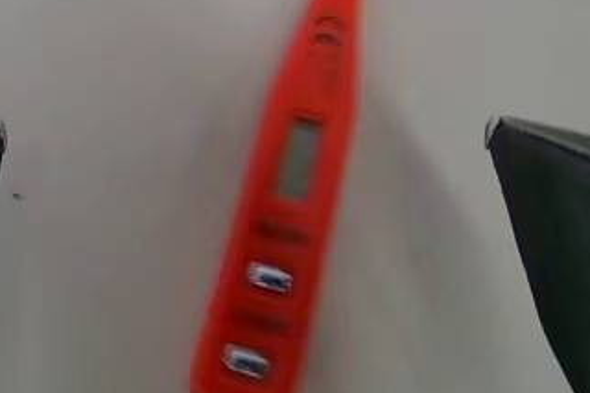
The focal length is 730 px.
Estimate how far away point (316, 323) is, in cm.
12.3
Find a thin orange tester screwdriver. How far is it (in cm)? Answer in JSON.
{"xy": [253, 344], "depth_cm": 11.5}
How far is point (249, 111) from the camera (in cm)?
14.3
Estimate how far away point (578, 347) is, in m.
0.08
